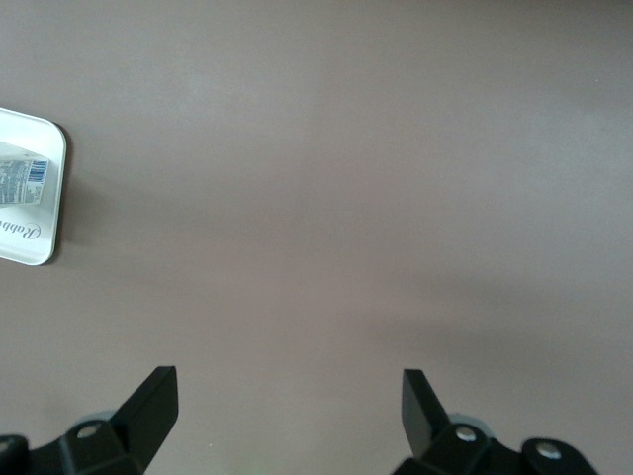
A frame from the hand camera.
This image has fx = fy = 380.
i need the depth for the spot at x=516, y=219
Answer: Maybe 53.3 cm.
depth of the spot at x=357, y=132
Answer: That's 52.5 cm.
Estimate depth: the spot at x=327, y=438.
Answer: Somewhere near 61.8 cm.
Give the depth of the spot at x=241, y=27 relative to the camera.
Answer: Estimated at 51.0 cm.
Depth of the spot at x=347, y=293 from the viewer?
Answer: Its depth is about 57.0 cm.
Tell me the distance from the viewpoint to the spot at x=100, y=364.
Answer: 62.0 cm or so.
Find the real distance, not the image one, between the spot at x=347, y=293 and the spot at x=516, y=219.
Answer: The distance is about 26.1 cm.
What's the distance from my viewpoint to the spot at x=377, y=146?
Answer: I'd estimate 52.7 cm.
